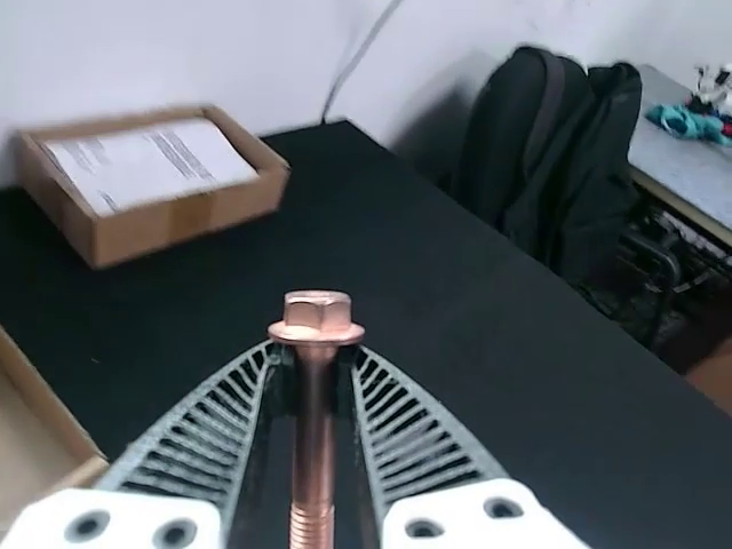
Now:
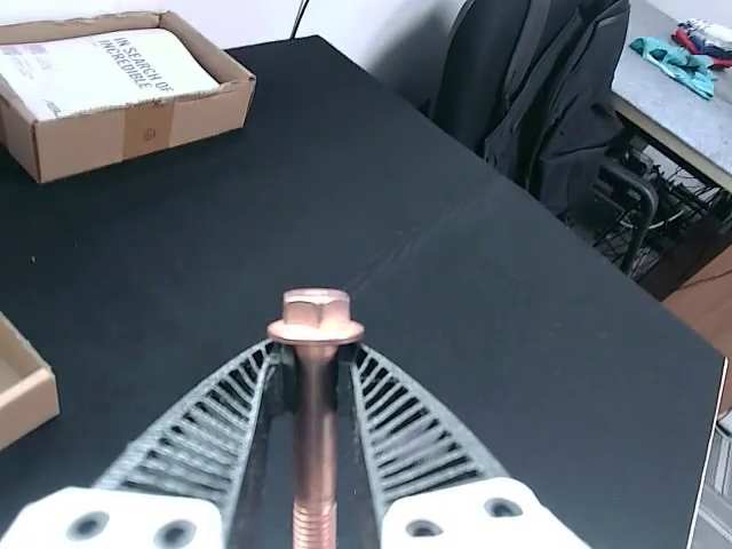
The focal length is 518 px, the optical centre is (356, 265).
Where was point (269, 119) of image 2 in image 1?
[300, 201]
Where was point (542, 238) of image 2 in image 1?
[564, 314]
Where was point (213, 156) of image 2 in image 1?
[249, 238]
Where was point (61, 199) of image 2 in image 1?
[110, 283]
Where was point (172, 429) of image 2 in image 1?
on the gripper
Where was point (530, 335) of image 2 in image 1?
[554, 416]
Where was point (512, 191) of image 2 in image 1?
[533, 267]
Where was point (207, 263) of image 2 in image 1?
[242, 344]
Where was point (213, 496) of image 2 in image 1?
on the gripper
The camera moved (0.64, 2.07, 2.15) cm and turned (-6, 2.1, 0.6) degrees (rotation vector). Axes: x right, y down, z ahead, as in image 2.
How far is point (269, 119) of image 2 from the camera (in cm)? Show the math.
In image 1: (300, 201)
Lens distortion: small
Corrected for the turn = (300, 201) rotated by (6, -2.1, -0.6) degrees = (278, 145)
Parallax in y = 145 - 119 = 26 px
Pixels from centre = 145 - 265 = -120 px
Depth = (focal length * move down - pixels from centre * move ahead) / parallax = (518 * 2.07 - (-120) * 2.15) / 26 = (1072.26 - (-258)) / 26 = 1330.26 / 26 = 51.2 cm
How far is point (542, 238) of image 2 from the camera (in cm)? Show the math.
In image 1: (564, 314)
Lens distortion: small
Corrected for the turn = (564, 314) rotated by (6, -2.1, -0.6) degrees = (542, 257)
Parallax in y = 257 - 238 = 19 px
Pixels from centre = 257 - 265 = -8 px
Depth = (focal length * move down - pixels from centre * move ahead) / parallax = (518 * 2.07 - (-8) * 2.15) / 19 = (1072.26 - (-17.2)) / 19 = 1089.46 / 19 = 57.3 cm
